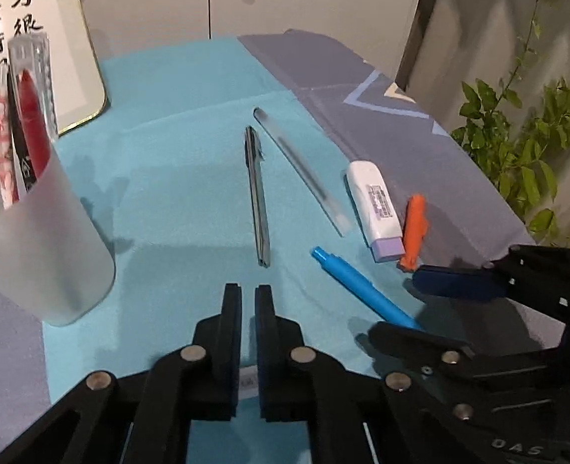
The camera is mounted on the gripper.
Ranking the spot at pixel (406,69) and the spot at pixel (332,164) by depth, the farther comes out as the spot at pixel (406,69).
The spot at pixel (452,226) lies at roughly 0.225m from the camera.
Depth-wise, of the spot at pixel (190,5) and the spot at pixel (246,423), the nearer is the spot at pixel (246,423).
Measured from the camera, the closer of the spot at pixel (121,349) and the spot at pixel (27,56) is the spot at pixel (27,56).
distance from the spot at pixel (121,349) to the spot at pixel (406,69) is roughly 0.961m
